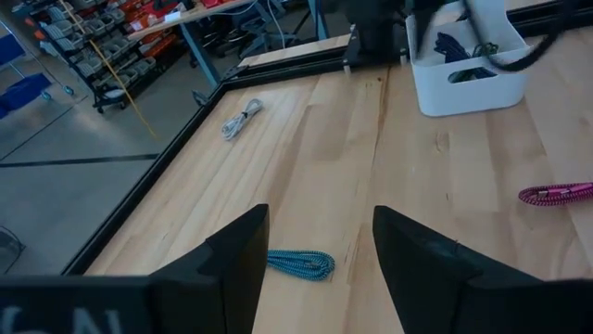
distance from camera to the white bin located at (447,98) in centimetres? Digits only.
39.6
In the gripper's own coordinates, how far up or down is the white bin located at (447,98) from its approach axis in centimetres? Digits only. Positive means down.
-0.9
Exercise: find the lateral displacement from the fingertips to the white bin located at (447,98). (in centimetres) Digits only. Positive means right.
+18.7
